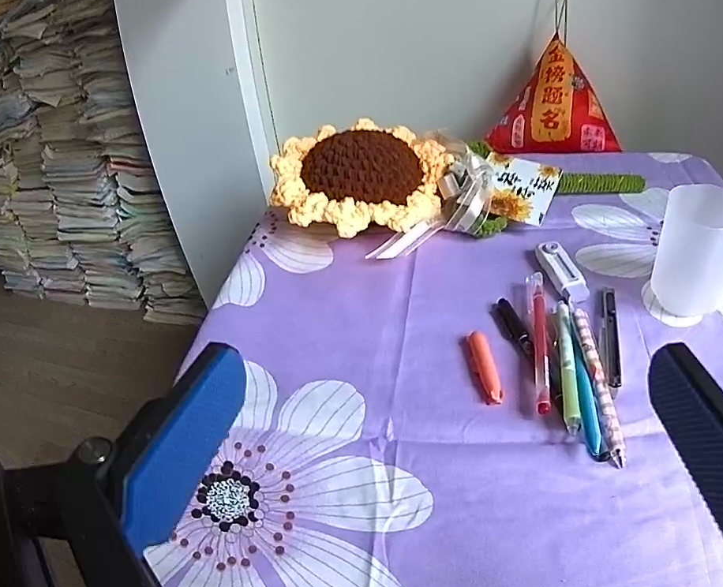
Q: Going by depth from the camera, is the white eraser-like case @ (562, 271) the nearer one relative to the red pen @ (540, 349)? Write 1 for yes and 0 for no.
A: 0
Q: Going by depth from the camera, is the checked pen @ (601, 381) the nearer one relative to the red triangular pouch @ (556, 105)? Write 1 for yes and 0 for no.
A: 1
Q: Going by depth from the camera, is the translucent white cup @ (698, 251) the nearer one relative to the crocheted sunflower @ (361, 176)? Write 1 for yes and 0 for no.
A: 1
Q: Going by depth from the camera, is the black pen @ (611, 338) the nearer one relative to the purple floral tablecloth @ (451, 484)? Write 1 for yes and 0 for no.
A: 0
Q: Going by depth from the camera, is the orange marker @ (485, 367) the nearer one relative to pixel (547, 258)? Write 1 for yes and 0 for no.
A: 1
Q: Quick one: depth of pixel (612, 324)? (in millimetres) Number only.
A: 343
